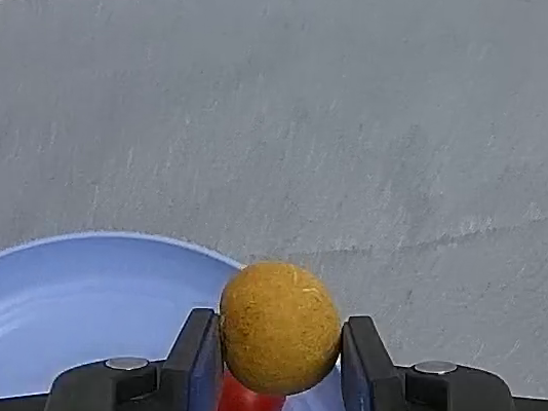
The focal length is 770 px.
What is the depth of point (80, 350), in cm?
29.0
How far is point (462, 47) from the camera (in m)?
0.406
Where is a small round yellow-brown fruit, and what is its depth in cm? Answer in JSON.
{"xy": [281, 327], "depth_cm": 13.2}
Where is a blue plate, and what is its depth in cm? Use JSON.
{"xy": [42, 308], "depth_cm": 29.8}
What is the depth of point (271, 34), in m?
0.419
